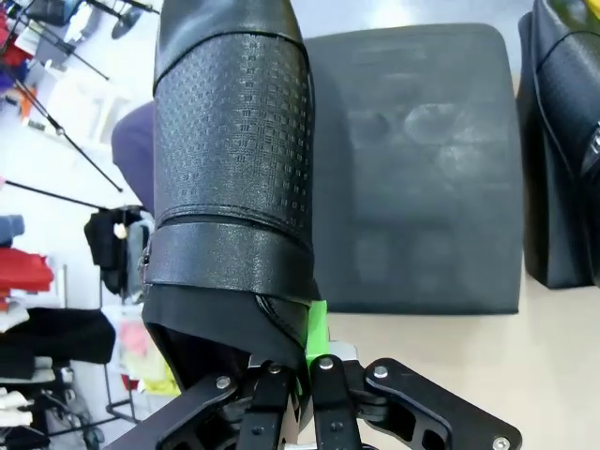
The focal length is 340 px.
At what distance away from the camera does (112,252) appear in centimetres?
141.4

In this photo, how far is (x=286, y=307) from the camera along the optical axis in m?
0.108

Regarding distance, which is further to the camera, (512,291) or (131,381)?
(131,381)

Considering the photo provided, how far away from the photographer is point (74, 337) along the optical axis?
108.0 centimetres

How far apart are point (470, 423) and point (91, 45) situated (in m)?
3.585

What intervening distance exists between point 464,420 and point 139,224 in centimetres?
162.9

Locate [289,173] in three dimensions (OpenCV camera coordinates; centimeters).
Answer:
(-0.5, -1.9, 11.5)

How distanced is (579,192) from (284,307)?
240 millimetres

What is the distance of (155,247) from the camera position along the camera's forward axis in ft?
0.354

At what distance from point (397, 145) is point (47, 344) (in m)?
1.286

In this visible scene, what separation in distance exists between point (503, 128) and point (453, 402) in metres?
0.236

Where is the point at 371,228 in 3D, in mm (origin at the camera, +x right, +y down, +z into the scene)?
(57, -2, 285)

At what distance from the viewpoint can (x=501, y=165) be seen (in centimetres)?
24.2

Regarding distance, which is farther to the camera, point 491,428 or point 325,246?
point 325,246

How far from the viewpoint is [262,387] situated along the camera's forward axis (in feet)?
0.314

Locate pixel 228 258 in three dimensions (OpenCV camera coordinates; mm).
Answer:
(-23, 8, 101)

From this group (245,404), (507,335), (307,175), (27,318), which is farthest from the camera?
(27,318)

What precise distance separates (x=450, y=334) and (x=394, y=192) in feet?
0.541

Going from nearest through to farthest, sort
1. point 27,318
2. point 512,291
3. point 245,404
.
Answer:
1. point 245,404
2. point 512,291
3. point 27,318

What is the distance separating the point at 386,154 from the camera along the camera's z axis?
0.273 m

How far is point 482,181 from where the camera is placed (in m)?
0.249

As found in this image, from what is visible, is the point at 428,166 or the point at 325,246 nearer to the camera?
the point at 428,166

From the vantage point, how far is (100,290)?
1523 mm
